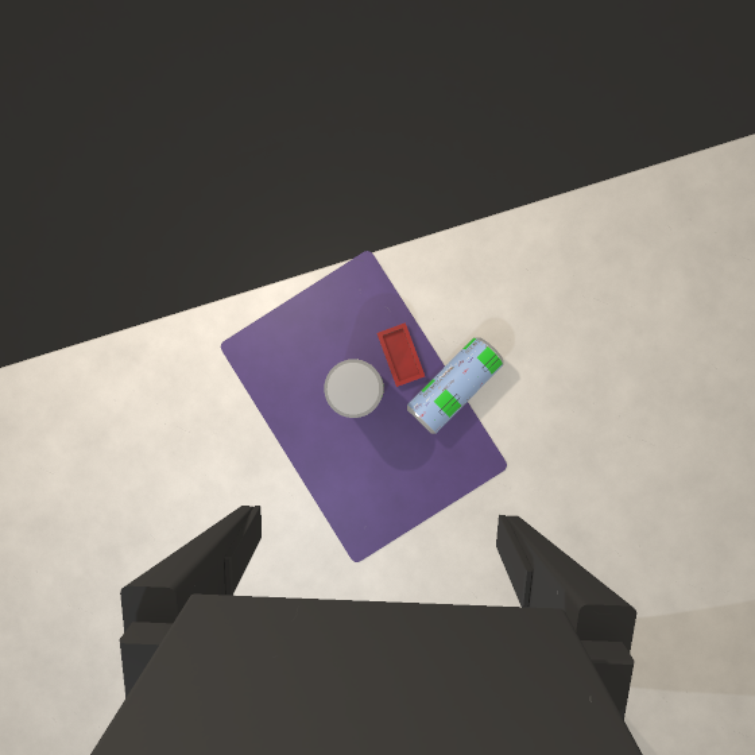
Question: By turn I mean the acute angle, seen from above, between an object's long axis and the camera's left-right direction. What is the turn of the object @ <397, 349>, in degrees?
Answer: 70 deg

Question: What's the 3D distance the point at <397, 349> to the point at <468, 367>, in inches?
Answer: 4 inches

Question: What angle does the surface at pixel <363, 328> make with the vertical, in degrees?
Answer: 90 deg

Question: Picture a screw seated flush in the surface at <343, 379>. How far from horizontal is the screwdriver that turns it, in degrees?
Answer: 90 deg

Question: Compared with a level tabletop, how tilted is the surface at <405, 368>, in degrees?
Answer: 1 deg

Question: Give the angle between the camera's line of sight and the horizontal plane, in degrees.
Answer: 88 deg

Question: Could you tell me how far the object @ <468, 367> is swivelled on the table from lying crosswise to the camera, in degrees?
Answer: 45 deg

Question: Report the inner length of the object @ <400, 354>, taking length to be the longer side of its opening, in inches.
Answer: 3 inches

